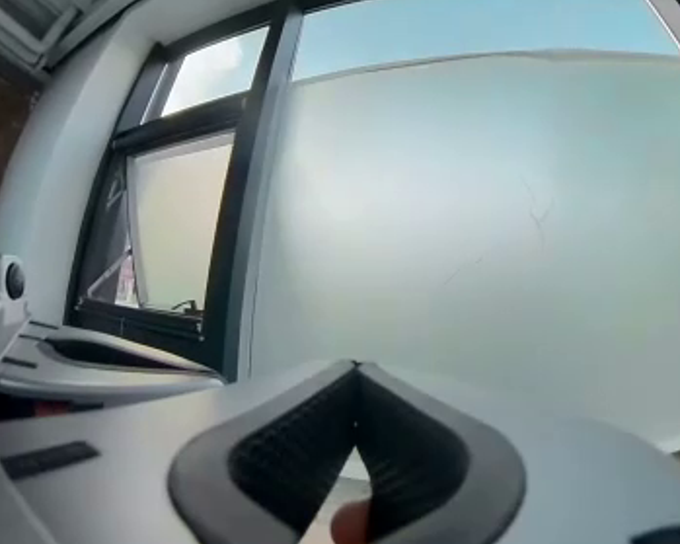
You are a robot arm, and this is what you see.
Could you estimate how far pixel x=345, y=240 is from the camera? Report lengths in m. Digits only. 0.808
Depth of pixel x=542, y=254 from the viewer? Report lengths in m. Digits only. 0.629
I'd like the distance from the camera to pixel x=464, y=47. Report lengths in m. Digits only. 0.774
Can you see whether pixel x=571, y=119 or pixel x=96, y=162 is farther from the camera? pixel x=96, y=162
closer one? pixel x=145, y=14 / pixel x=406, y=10 pixel x=406, y=10
